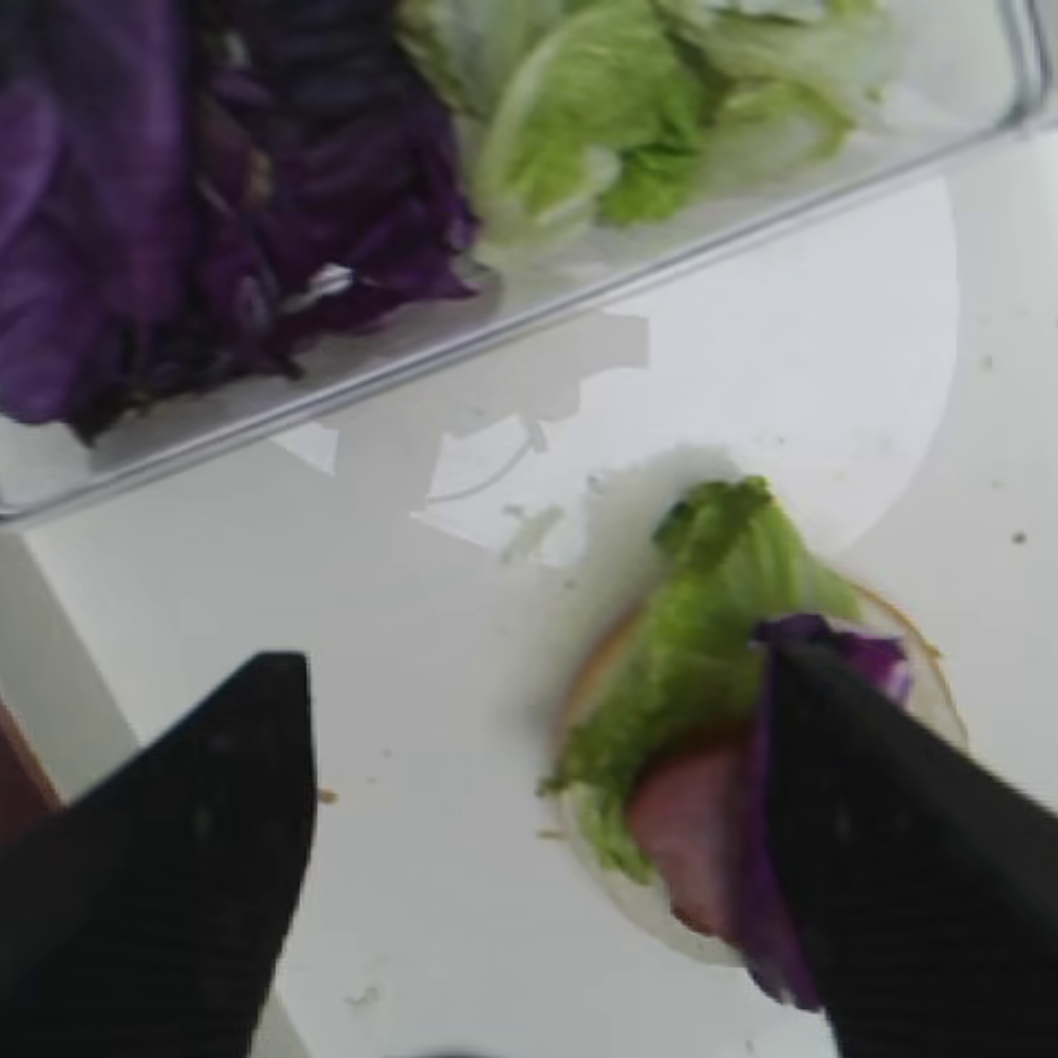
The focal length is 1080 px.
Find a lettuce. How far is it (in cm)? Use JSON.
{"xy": [741, 571], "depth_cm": 21.4}
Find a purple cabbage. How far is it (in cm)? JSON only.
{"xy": [765, 931], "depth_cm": 22.4}
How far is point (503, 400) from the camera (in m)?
0.23
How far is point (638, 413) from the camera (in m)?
0.23
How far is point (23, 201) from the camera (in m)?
0.18
